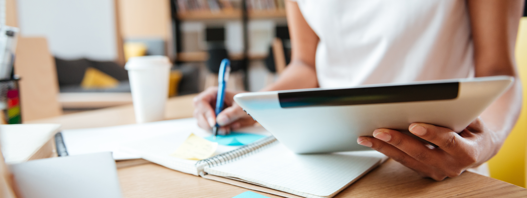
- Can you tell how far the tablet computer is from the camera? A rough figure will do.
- 29cm
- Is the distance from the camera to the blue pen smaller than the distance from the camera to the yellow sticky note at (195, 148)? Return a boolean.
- false
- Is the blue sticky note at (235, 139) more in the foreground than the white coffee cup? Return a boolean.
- true
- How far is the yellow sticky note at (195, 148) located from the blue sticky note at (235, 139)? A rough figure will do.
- 8cm
